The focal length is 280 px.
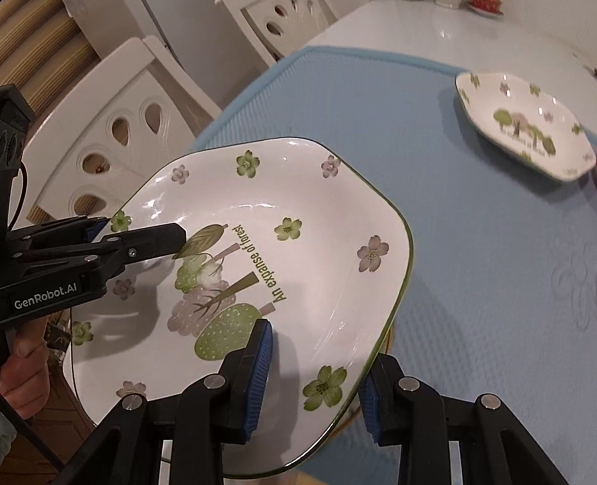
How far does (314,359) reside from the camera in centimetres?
11.2

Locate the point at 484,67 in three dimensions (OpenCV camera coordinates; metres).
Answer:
(0.300, -0.294, 0.309)

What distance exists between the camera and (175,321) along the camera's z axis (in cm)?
14.3

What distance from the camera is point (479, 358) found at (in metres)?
0.152

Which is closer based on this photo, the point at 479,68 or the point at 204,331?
the point at 204,331

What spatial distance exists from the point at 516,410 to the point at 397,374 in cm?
15.0

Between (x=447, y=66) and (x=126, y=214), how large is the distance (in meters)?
0.435

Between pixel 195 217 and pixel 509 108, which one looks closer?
pixel 195 217

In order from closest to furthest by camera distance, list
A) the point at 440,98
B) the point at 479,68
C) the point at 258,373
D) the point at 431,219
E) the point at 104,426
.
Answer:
the point at 104,426 → the point at 258,373 → the point at 431,219 → the point at 440,98 → the point at 479,68

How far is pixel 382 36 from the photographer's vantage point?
40.2 centimetres

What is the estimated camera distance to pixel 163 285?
15.4 centimetres

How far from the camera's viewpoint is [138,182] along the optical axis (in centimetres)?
36.4

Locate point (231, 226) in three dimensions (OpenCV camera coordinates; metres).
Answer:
(-0.042, -0.010, 0.168)

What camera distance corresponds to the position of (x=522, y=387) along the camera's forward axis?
5.13 inches

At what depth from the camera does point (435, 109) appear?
0.869 feet

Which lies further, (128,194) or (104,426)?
(128,194)

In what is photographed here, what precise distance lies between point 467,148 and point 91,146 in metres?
0.469

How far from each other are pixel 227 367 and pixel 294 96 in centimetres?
33.2

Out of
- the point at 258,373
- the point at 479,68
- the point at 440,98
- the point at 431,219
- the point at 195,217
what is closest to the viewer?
the point at 258,373

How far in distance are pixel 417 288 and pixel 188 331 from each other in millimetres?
157

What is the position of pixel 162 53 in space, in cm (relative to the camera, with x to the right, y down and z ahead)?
(-22.1, -30.9, 33.2)

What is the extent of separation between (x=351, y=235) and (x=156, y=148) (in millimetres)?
381

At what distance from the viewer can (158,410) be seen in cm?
6.4
